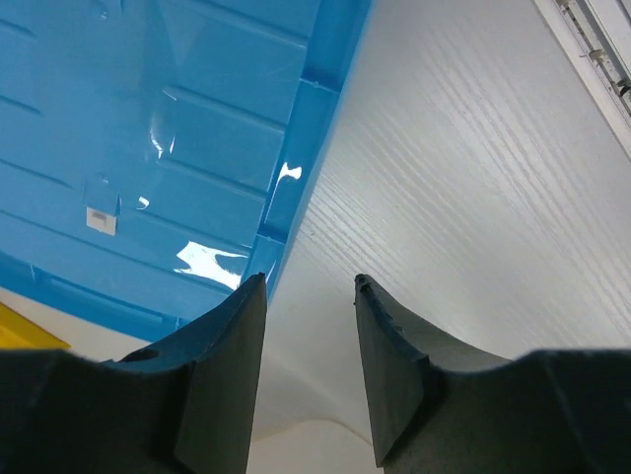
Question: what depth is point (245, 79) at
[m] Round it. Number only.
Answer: 0.18

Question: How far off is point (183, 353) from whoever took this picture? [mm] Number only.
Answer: 75

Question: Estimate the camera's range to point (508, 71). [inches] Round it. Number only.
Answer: 7

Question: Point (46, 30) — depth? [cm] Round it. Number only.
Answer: 19

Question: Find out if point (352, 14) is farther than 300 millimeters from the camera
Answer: No.

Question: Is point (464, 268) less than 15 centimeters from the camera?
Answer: No.

